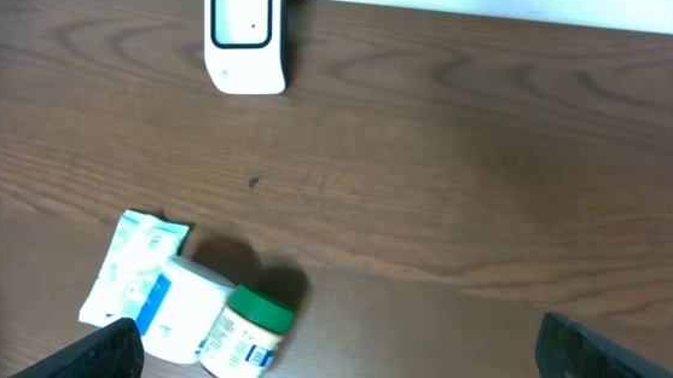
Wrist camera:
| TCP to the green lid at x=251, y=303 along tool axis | 9.2 in. |
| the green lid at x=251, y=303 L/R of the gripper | Left. |
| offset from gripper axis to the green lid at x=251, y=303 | Left by 3.1 in, down by 6.7 in. |
